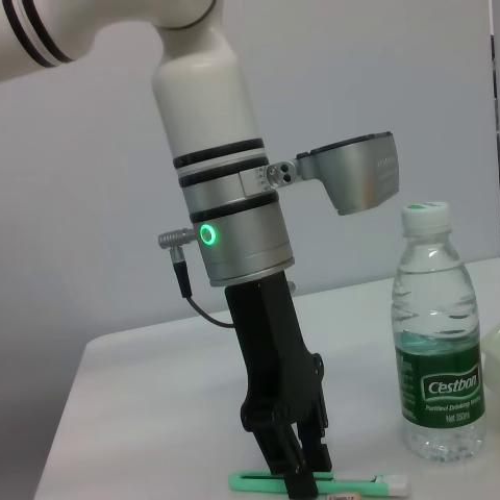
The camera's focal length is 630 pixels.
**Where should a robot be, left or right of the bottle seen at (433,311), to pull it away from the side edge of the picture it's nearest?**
Left

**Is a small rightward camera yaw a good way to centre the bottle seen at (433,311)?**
Yes

